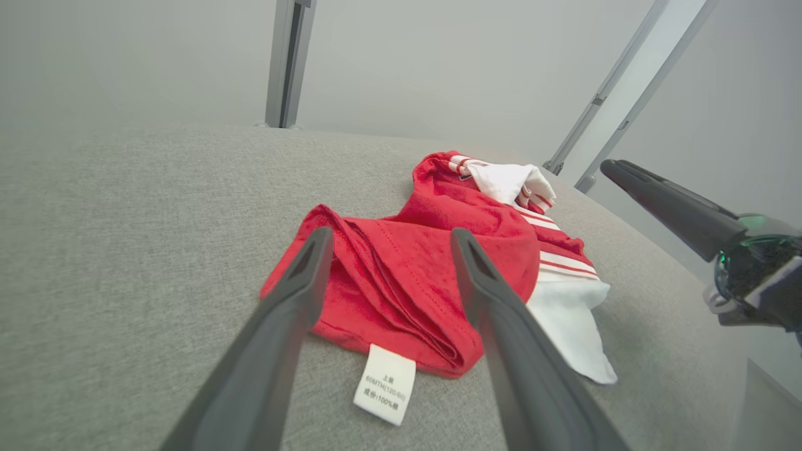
Query: how wide the label at (384, 383) is?
Result: 0.026 meters
Query: How far does the label at (384, 383) lie from the point of view of this shot?
Result: 0.146 meters
